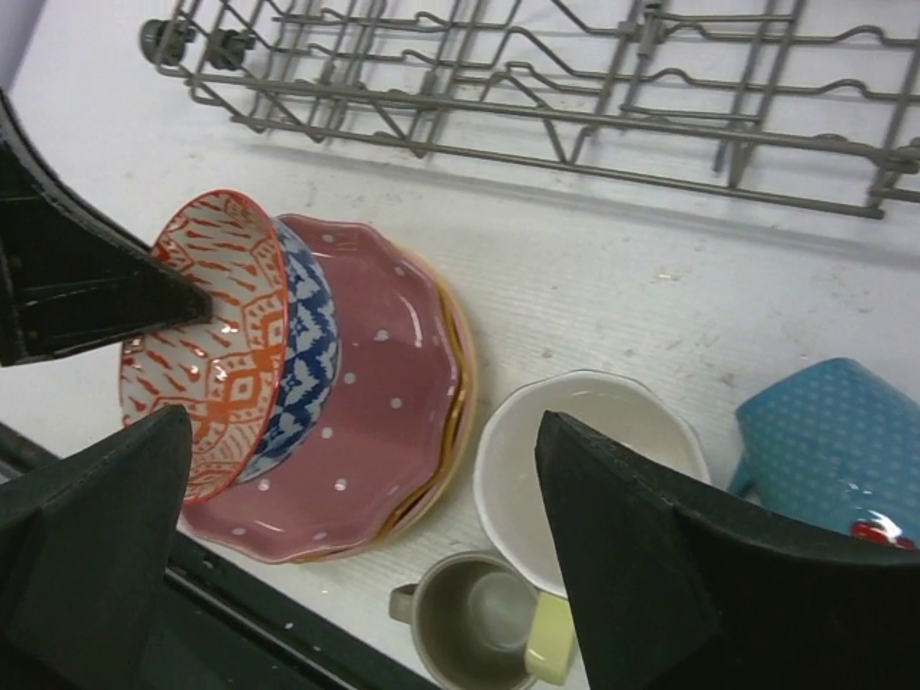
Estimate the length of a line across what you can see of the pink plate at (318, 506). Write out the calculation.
Real size ≈ 18.0 cm
Opposite edges: (286, 561), (392, 245)
Size in pixels = √((392 − 286)² + (561 − 245)²) = 333 px
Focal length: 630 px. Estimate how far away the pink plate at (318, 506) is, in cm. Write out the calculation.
Depth = focal length × real size ÷ size in pixels = 630 × 18.0 ÷ 333 = 34.1 cm
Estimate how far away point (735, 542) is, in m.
0.070
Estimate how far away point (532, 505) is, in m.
0.242
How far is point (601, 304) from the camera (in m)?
0.346
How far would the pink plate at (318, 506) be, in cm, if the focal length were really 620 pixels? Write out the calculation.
Depth = focal length × real size ÷ size in pixels = 620 × 18.0 ÷ 333 = 33.5 cm
